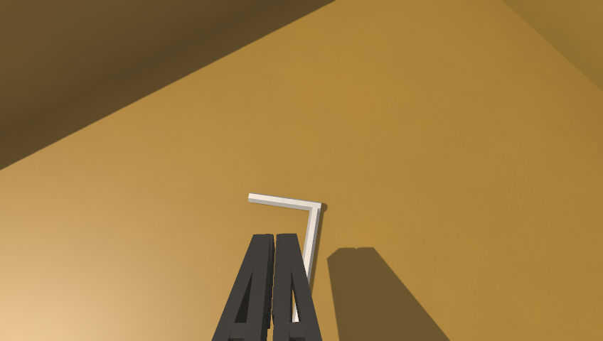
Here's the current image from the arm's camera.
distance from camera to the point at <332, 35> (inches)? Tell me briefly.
The point at <332, 35> is at a depth of 7.0 in.
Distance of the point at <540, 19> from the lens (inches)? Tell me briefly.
The point at <540, 19> lies at roughly 6.7 in from the camera.
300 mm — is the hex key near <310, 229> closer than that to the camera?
yes
